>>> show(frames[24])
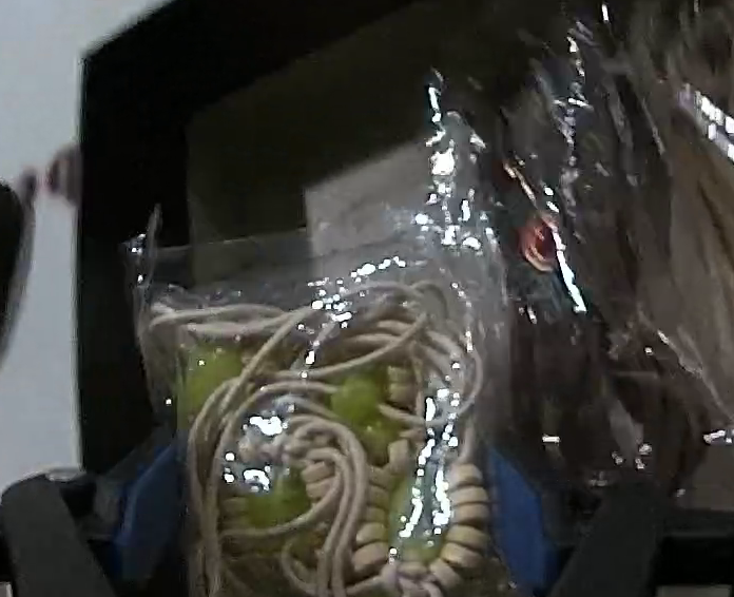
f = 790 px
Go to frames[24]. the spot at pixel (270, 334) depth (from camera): 143 millimeters
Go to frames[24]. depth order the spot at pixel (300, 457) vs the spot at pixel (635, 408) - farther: The spot at pixel (635, 408)
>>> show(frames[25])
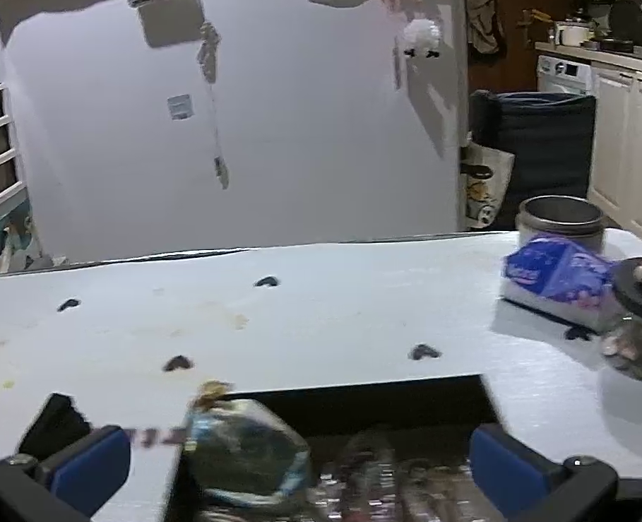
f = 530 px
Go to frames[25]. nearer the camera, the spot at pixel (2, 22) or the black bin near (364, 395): The black bin near (364, 395)
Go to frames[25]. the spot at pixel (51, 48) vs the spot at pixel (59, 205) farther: The spot at pixel (59, 205)
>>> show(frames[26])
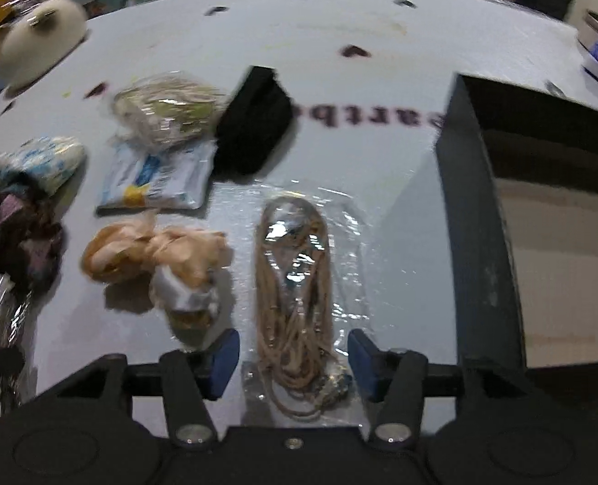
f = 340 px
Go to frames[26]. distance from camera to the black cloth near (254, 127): 214 millimeters
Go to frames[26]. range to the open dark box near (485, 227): 148 millimeters
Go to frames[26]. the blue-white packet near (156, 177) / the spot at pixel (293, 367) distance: 166 millimeters
